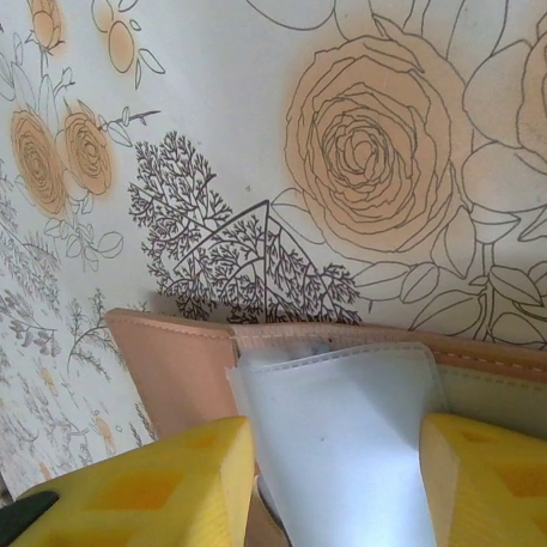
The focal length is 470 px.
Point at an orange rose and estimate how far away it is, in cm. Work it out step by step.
Pixel: (381, 133)
Edge pixels: (374, 261), (383, 19)
Size in the image = sqrt((383 - 374)**2 + (261 - 19)**2) = 242 px
Physical size ~ 4.3 cm
Depth = focal length * physical size / size in the image = 470 * 4.3 / 242 = 8.4 cm
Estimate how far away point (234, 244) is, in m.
0.117
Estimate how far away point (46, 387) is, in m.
0.267
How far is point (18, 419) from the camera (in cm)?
34.0
